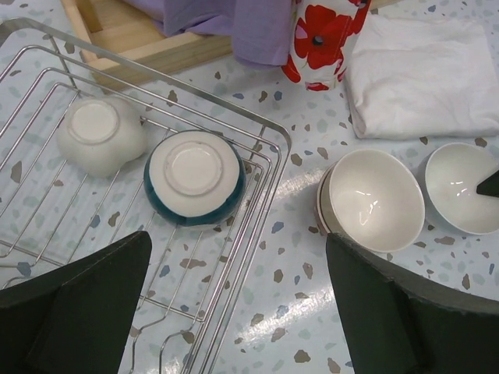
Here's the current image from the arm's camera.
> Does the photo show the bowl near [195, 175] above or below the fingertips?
above
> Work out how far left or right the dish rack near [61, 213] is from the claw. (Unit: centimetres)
22.2 centimetres to the left
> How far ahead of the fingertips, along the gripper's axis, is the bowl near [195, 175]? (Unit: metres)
0.131 metres
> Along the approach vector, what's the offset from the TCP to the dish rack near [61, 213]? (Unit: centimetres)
13.9 centimetres
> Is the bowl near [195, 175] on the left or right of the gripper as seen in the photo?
left
